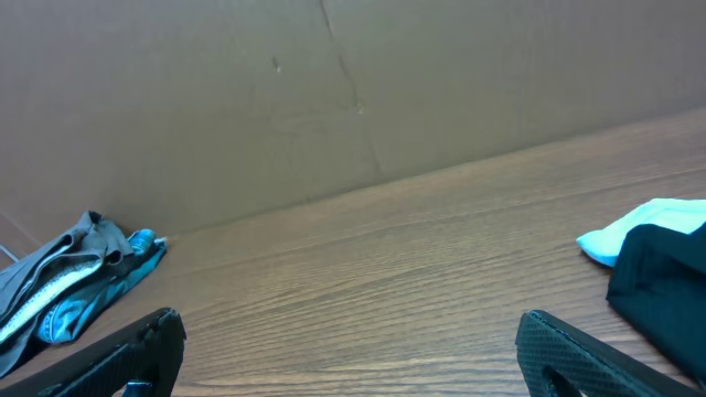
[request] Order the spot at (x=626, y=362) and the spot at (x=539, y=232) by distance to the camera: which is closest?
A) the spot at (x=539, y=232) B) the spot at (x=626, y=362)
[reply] B
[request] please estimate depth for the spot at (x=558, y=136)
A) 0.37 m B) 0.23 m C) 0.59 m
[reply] C
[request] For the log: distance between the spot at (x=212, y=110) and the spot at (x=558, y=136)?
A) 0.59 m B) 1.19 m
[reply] A
